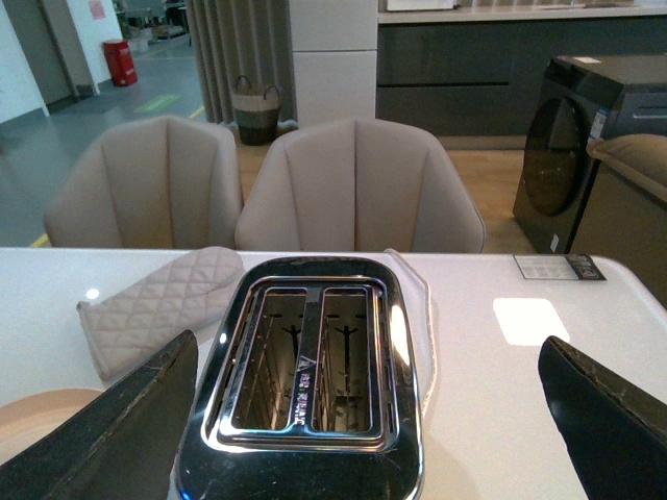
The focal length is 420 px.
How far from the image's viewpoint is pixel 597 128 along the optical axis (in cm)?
156.6

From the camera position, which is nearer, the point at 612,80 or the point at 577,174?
the point at 612,80

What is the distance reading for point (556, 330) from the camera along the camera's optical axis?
59.2cm

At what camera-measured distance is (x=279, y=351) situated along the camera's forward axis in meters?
0.377

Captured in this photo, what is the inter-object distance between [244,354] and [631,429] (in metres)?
0.269

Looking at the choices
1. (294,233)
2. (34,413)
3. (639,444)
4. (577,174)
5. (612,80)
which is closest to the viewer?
(639,444)

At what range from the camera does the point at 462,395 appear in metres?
0.501

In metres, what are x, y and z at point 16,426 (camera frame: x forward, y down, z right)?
(0.444, 0.185, -0.342)

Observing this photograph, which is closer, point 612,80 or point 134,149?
point 134,149

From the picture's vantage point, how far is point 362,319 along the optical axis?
380mm

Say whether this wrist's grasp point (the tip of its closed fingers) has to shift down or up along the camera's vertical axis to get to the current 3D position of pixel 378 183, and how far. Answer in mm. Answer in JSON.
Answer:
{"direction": "up", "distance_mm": 178}

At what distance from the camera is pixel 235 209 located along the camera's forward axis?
86.1cm

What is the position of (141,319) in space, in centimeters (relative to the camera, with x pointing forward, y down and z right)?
(57.1, 8.9, -26.6)

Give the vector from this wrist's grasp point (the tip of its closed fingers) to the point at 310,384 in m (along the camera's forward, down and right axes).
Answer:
(0.182, 0.066, -0.024)

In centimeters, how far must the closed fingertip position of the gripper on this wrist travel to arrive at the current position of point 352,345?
29.8

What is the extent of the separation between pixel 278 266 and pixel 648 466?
354 mm

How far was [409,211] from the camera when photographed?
90.0cm

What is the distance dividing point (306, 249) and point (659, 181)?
1.082 meters

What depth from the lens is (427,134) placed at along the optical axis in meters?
0.893

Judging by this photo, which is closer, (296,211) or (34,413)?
(34,413)

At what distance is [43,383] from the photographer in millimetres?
522

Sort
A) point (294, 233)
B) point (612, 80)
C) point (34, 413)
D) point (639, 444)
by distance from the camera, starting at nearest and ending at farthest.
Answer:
point (639, 444) < point (34, 413) < point (294, 233) < point (612, 80)

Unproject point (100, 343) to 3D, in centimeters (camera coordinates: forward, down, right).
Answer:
(52.7, 11.3, -29.8)

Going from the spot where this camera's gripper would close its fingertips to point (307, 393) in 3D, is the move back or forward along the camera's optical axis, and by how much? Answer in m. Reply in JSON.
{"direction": "forward", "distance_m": 0.176}

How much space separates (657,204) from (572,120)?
2.065 ft

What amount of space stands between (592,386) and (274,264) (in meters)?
0.347

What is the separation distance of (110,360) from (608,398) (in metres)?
0.552
